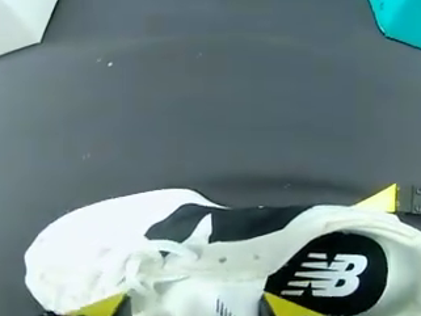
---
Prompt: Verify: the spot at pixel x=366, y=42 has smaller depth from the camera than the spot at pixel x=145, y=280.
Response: no

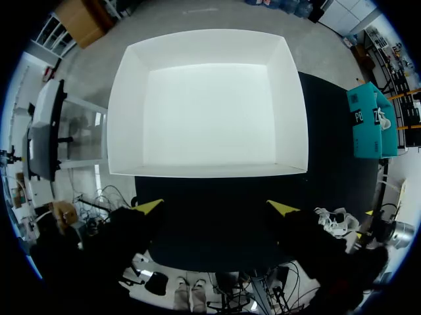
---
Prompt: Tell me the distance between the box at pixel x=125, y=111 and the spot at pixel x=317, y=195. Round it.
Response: ~61 centimeters

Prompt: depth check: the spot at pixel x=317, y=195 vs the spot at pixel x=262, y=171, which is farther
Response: My answer is the spot at pixel x=317, y=195.

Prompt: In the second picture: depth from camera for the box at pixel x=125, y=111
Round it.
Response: I'd say 27 centimeters.

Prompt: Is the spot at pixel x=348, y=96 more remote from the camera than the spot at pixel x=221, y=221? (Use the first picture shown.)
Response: yes

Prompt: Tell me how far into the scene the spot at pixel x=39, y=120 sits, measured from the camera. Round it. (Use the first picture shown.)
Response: That's 25 centimeters.

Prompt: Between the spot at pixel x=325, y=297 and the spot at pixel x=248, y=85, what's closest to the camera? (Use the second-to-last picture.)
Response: The spot at pixel x=325, y=297 is nearer.

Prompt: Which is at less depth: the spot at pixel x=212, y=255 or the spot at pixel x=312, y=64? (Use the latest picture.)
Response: Should be the spot at pixel x=212, y=255.

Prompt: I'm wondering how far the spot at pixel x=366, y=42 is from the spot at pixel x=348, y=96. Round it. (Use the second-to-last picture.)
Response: They're about 8 centimeters apart.

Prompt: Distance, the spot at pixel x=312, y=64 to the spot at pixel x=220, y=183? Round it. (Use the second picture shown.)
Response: They're about 181 centimeters apart.

